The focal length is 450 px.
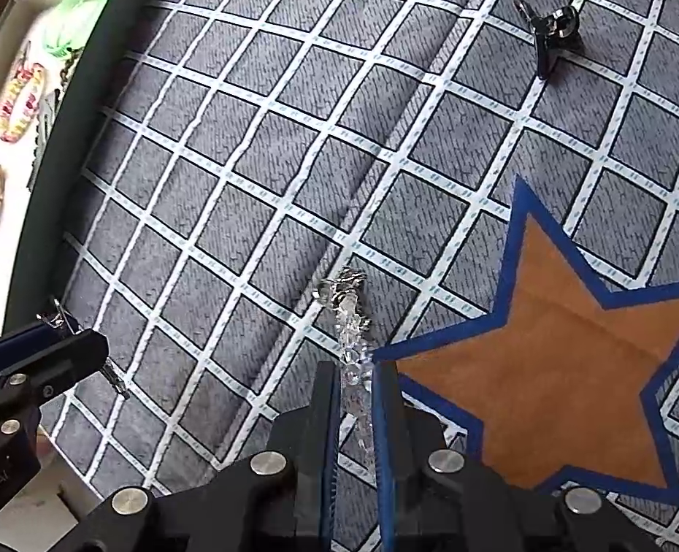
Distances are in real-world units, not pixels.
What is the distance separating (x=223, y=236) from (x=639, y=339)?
0.199 m

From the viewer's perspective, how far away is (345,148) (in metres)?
0.200

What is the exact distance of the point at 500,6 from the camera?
0.599ft

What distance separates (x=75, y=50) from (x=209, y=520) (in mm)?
351

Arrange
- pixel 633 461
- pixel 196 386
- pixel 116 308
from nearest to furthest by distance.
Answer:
pixel 633 461 < pixel 196 386 < pixel 116 308

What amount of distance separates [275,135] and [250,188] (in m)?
0.030

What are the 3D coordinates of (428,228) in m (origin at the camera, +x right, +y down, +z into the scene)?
(0.038, -0.020, 0.188)

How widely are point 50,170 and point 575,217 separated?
297 millimetres

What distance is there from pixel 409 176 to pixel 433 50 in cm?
6.6

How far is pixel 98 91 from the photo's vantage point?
0.256 metres

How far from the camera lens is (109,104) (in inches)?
10.36

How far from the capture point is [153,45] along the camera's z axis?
0.256m

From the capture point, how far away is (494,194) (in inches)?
7.09

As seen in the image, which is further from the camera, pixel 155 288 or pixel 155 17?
pixel 155 17

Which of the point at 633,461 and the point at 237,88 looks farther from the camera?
the point at 237,88

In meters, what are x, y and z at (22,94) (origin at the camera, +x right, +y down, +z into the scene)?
(-0.284, -0.158, 0.303)

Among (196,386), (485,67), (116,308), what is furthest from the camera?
(116,308)

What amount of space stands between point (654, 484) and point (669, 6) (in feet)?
0.770

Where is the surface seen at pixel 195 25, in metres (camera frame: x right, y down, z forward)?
(-0.094, -0.160, 0.245)

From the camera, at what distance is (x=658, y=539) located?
138 mm

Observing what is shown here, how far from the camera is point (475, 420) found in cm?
17.4

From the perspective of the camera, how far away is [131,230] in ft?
0.795

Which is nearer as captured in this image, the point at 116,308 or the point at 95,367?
the point at 95,367
